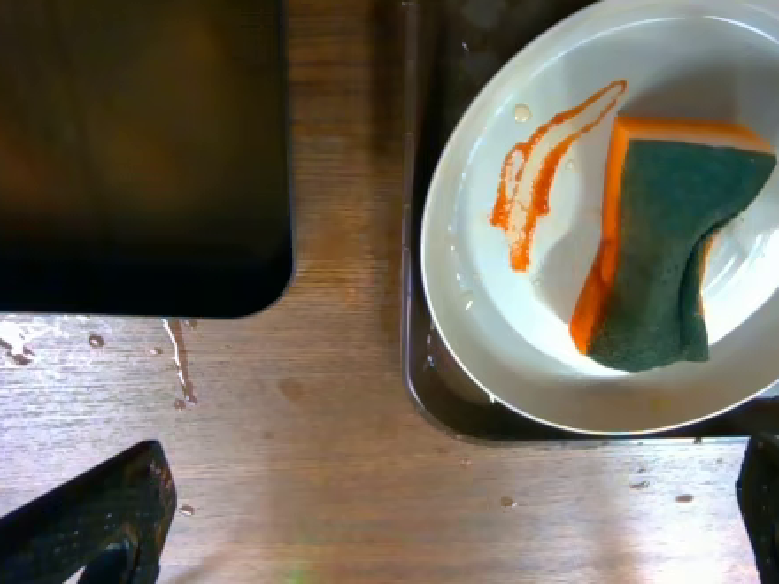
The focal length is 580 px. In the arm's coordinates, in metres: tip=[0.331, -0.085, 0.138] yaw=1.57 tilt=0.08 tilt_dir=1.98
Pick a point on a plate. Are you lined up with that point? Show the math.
Plate: pixel (719, 50)
Spot straight below the gripper: (432, 213)
Error right in the picture ≈ 0.107 m
Error up in the picture ≈ 0.057 m
Picture right, in the arm's axes = (cos(yaw), sin(yaw)) = (cos(1.57), sin(1.57)) = (0.001, 1.000)
Picture up, in the arm's axes = (-sin(yaw), cos(yaw)) = (-1.000, 0.001)
Move = error right × picture right + error up × picture up = 0.107 × (0.001, 1.000) + 0.057 × (-1.000, 0.001) = (-0.057, 0.107) m
New position = tip + move = (0.331, -0.085) + (-0.057, 0.107) = (0.274, 0.022) m
Distance to move = √((-0.057)² + 0.107²) = 0.121 m
Lined up (within 0.02 m)? 0.121 ≥ 0.02, so no
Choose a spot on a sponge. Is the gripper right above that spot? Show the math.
Sponge: pixel (689, 169)
Spot straight below the gripper: (432, 213)
Error right in the picture ≈ 0.090 m
Error up in the picture ≈ 0.019 m
Picture right, in the arm's axes = (cos(yaw), sin(yaw)) = (cos(1.57), sin(1.57)) = (0.001, 1.000)
Picture up, in the arm's axes = (-sin(yaw), cos(yaw)) = (-1.000, 0.001)
Move = error right × picture right + error up × picture up = 0.090 × (0.001, 1.000) + 0.019 × (-1.000, 0.001) = (-0.019, 0.090) m
New position = tip + move = (0.331, -0.085) + (-0.019, 0.090) = (0.312, 0.005) m
Distance to move = √((-0.019)² + 0.090²) = 0.092 m
Lined up (within 0.02 m)? 0.092 ≥ 0.02, so no
